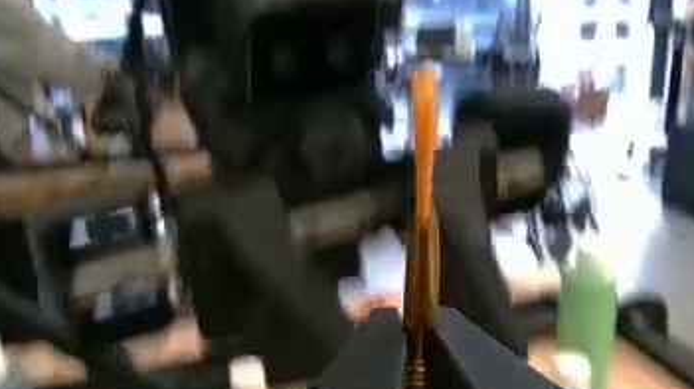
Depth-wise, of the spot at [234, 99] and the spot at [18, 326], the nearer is the spot at [234, 99].
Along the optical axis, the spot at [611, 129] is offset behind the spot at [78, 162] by 318.8 cm.
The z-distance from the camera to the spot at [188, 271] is 19.0 cm.
